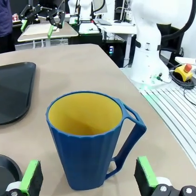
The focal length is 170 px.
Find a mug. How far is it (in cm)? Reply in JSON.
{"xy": [91, 138], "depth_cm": 13.9}
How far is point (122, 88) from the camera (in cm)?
44.6
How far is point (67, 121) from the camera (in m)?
0.204
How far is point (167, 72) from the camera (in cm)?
76.2
